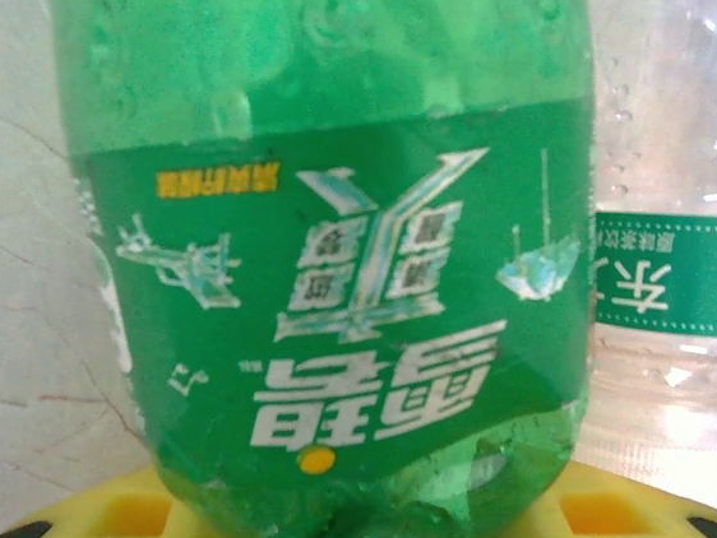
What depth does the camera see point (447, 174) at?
Roughly 4.4 cm.
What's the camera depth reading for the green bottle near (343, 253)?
Roughly 4.3 cm.
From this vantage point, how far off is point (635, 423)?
Roughly 8.1 cm.
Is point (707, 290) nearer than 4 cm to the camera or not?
No.
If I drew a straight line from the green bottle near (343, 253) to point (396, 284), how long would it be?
Roughly 0.6 cm.
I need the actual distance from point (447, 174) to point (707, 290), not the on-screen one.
Roughly 5.7 cm.
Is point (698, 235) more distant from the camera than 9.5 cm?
No.
